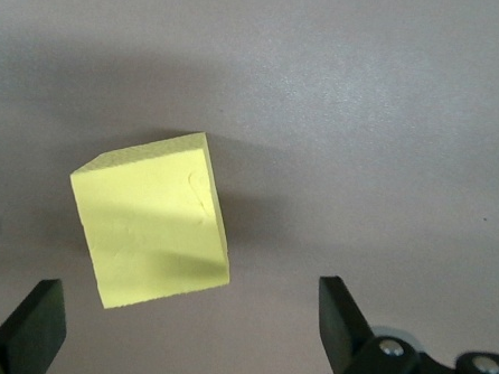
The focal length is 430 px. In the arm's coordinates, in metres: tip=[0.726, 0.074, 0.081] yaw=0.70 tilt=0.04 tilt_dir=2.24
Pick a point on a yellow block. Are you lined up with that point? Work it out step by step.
Yellow block: pixel (152, 220)
Spot straight below the gripper: (195, 257)
Offset right in the picture ≈ -0.018 m
Offset up in the picture ≈ 0.017 m
Picture right, in the arm's axes = (cos(yaw), sin(yaw)) = (cos(0.70), sin(0.70)) = (0.765, 0.644)
Picture up, in the arm's axes = (-sin(yaw), cos(yaw)) = (-0.644, 0.765)
Move = offset right · picture right + offset up · picture up = -0.018 · (0.765, 0.644) + 0.017 · (-0.644, 0.765) = (-0.025, 0.001) m
Target = tip + move = (0.726, 0.074) + (-0.025, 0.001) = (0.701, 0.075) m
Length of the move = √((-0.025)² + 0.001²) = 0.025 m
Lined up (within 0.02 m)? 0.025 ≥ 0.02, so no
